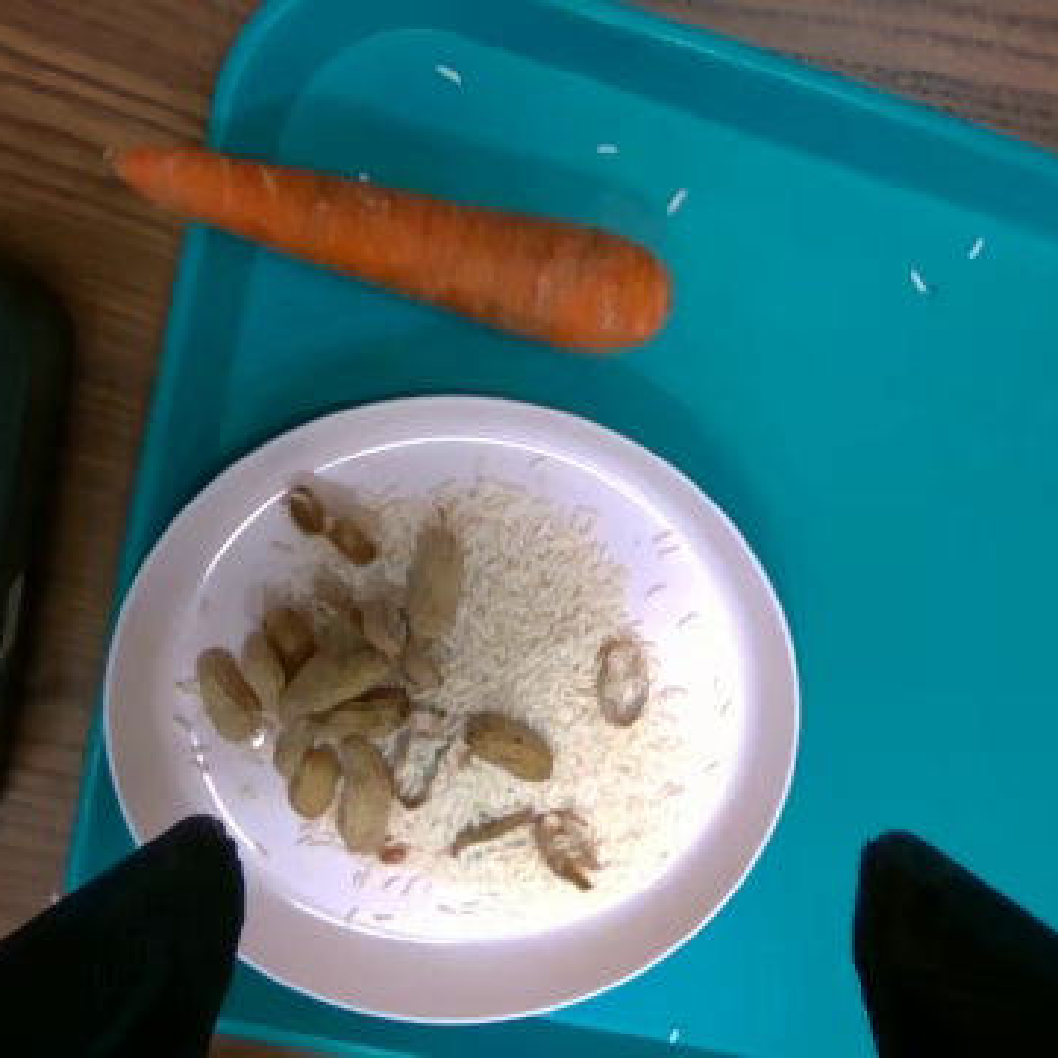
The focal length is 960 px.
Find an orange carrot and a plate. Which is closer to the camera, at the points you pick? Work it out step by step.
Orange carrot: at (553, 280), depth ≈ 22.0 cm
Plate: at (409, 950), depth ≈ 28.9 cm
Comparison: 22.0 < 28.9
Answer: orange carrot
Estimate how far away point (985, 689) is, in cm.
28.8
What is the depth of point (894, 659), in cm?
28.3
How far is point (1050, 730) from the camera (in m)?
0.293
